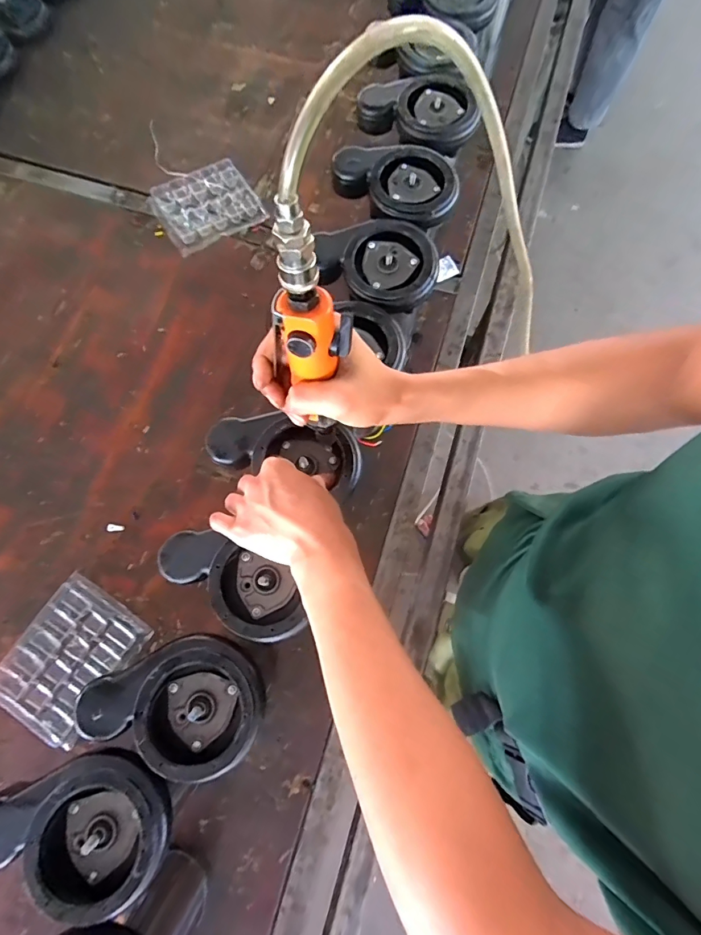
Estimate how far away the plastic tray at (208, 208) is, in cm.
76.7
